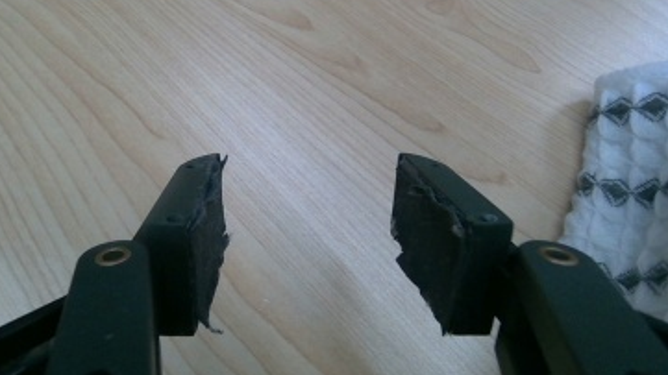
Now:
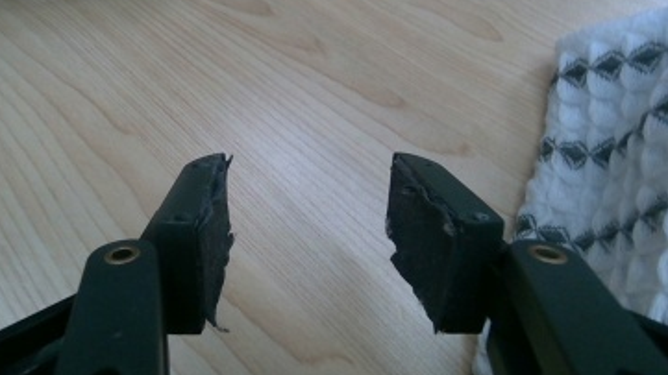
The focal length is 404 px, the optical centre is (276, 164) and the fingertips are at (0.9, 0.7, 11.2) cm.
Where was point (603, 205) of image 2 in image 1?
[649, 245]
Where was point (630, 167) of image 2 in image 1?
out of view
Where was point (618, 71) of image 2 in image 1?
[663, 113]
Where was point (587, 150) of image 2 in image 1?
[629, 188]
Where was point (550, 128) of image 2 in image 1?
[589, 163]
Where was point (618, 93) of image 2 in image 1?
[663, 135]
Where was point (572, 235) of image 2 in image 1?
[614, 273]
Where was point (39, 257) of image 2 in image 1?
[66, 259]
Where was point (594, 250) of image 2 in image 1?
[641, 290]
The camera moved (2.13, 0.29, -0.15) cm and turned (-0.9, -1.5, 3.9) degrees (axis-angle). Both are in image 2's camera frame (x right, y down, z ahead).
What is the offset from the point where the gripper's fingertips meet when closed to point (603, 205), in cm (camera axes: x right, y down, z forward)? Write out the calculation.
Match in image 1: (649, 245)
Lens distortion: small
Without the rotation = (649, 245) rotated by (0.9, 1.5, -3.9) degrees = (673, 214)
Disparity in x = 673 − 603 = 70 px
Pixels from centre = 673 − 276 = 397 px
Depth = (focal length × move right − pixels from centre × move ahead) ÷ disparity = (404 × 2.13 − 397 × (-0.15)) ÷ 70 = (860.52 − (-59.55)) ÷ 70 = 920.07 ÷ 70 = 13.1 cm
Right of the camera = (x − centre x) × depth ÷ focal length = (603 − 276) × 13.1 ÷ 404 = 10.6 cm
Down from the camera = (y − centre y) × depth ÷ focal length = (205 − 164) × 13.1 ÷ 404 = 1.3 cm
From the fingertips = (right, down, depth) − fingertips = (10.6, 1.3, 13.1) − (0.9, 0.7, 11.2) = (9.7, 0.6, 1.9) cm
Would closing now pinch that exact spot? no
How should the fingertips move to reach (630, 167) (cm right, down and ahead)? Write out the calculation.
Match in image 1: out of view, so can't triangulate
Depth by eye ≈ 12.3 cm
Right of the camera = (x − centre x) × depth ÷ focal length = (630 − 276) × 12.3 ÷ 404 = 10.8 cm
Down from the camera = (y − centre y) × depth ÷ focal length = (167 − 164) × 12.3 ÷ 404 = 0.1 cm
From the fingertips = (right, down, depth) − fingertips = (10.8, 0.1, 12.3) − (0.9, 0.7, 11.2) = (9.9, -0.6, 1.1) cm
Would closing now pinch that exact spot? no
